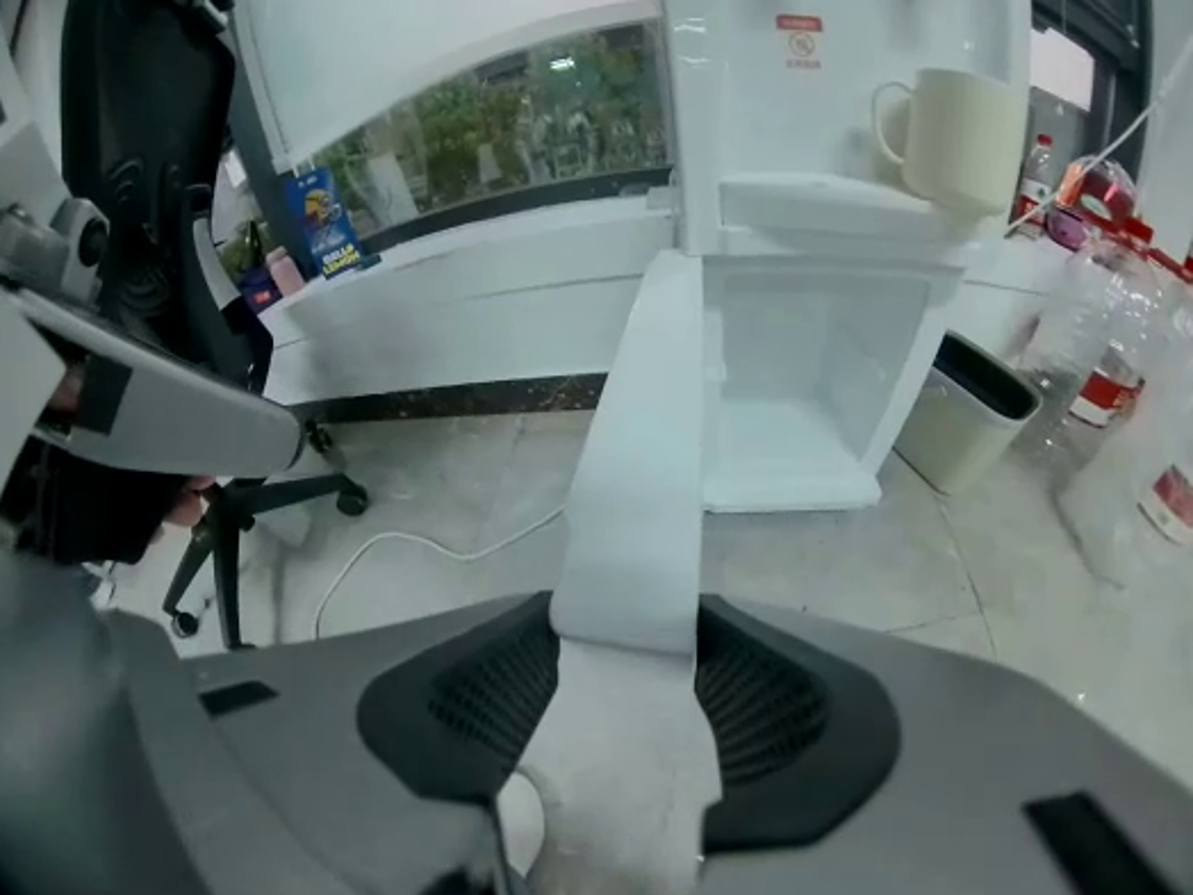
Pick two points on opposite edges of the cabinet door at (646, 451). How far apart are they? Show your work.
True span ≈ 4.4 cm
Edge pixels: (583, 445), (702, 458)
Span in the image = √((702 − 583)² + (458 − 445)²) = 120 px
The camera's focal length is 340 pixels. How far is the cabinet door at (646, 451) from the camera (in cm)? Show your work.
Distance from the camera = focal length × true span / span in the image = 340 × 4.4 / 120 = 12.5 cm
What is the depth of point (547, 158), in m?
0.723
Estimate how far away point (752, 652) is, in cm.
7.1
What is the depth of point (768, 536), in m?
0.491
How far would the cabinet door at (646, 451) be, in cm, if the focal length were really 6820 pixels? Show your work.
Distance from the camera = focal length × true span / span in the image = 6820 × 4.4 / 120 = 250.1 cm
